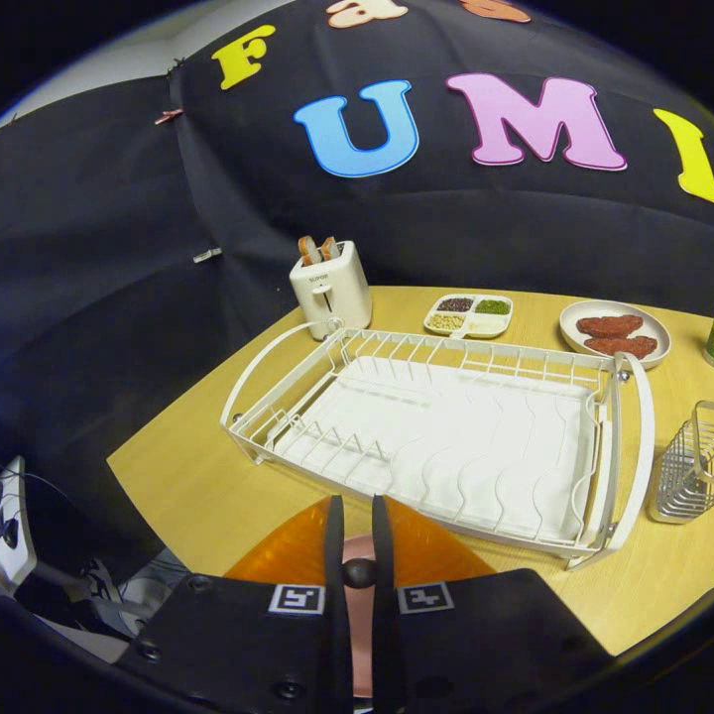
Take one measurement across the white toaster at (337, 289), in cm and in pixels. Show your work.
True size ~ 12.8 cm
Edge pixels: (298, 302), (366, 280)
Apparent size = sqrt((366 - 298)**2 + (302 - 280)**2) = 71 px
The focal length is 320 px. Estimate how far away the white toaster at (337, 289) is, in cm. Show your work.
Distance from the camera = focal length * true size / apparent size = 320 * 12.8 / 71 = 57.7 cm
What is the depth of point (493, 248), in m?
0.625
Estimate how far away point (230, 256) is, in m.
0.891
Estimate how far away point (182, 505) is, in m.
0.343
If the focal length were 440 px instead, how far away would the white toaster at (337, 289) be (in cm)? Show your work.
Distance from the camera = focal length * true size / apparent size = 440 * 12.8 / 71 = 79.3 cm
